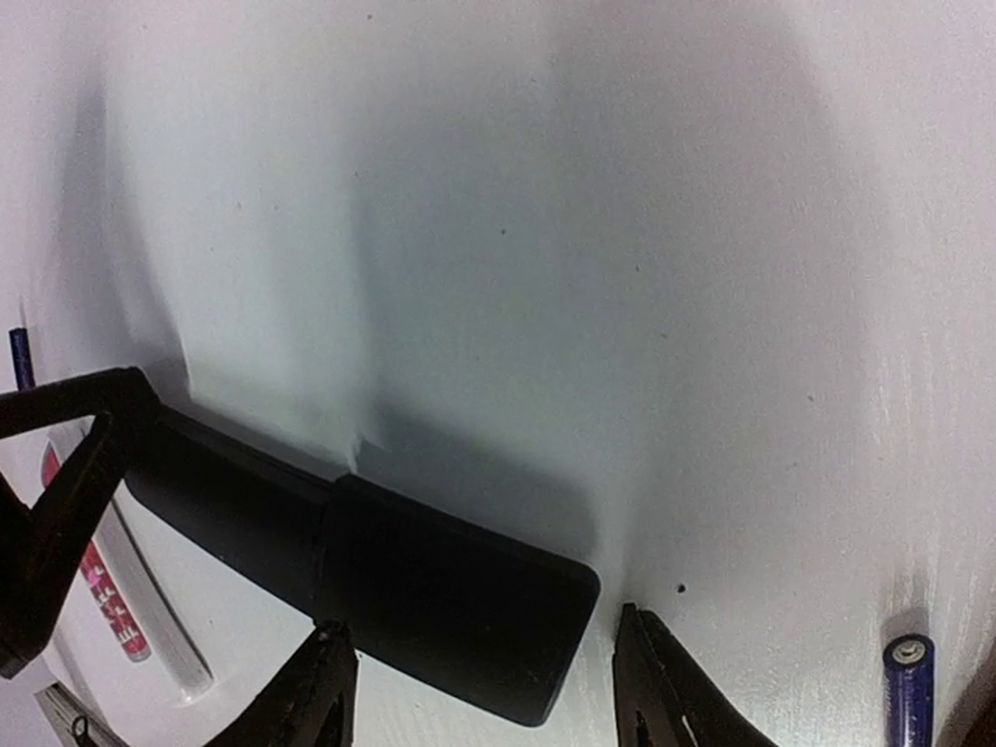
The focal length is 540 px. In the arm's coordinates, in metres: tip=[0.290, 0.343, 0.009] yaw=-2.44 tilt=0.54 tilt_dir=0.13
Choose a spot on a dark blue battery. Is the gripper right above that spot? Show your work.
Dark blue battery: pixel (908, 657)
Going straight down, the gripper lands at: (483, 647)
Gap right in the image ~ 0.080 m
Gap up in the image ~ 0.006 m
Image right, in the arm's axes = (cos(yaw), sin(yaw)) = (cos(-2.44), sin(-2.44)) = (-0.764, -0.645)
Image up, in the arm's axes = (-sin(yaw), cos(yaw)) = (0.645, -0.764)
Move = gap right * image right + gap up * image up = 0.080 * (-0.764, -0.645) + 0.006 * (0.645, -0.764) = (-0.057, -0.056) m
Goal = tip + move = (0.290, 0.343) + (-0.057, -0.056) = (0.233, 0.287) m
Distance to move = sqrt((-0.057)**2 + (-0.056)**2) = 0.080 m
Lined up (within 0.02 m)? 0.080 >= 0.02, so no
